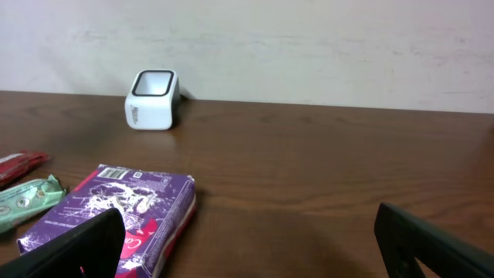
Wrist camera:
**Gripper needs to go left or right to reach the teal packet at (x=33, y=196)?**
Left

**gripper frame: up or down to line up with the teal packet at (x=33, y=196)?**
Down

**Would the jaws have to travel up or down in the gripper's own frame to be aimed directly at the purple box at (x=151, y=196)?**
Down

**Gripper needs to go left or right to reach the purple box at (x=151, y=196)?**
Left

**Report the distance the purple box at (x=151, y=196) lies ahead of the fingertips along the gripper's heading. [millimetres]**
133 mm

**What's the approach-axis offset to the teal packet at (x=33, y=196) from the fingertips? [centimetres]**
16.2 cm

